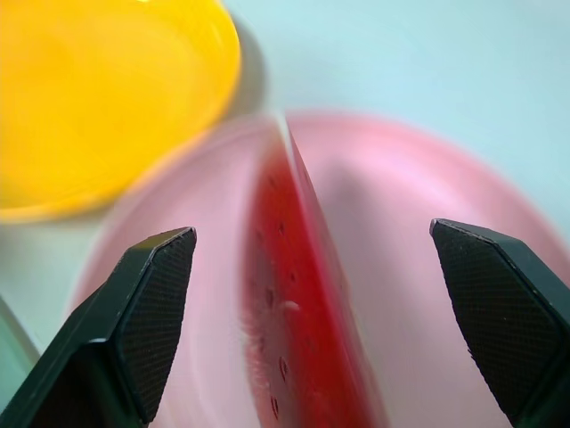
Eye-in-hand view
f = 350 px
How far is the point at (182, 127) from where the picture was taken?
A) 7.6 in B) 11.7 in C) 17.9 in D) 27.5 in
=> A
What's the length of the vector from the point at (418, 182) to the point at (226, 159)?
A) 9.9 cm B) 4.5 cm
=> A
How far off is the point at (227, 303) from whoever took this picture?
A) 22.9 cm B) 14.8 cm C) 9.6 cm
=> B
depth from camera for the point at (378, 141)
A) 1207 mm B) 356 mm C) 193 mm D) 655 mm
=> C
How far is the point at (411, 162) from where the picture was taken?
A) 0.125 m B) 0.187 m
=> B
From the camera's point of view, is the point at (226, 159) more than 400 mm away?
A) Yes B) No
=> B
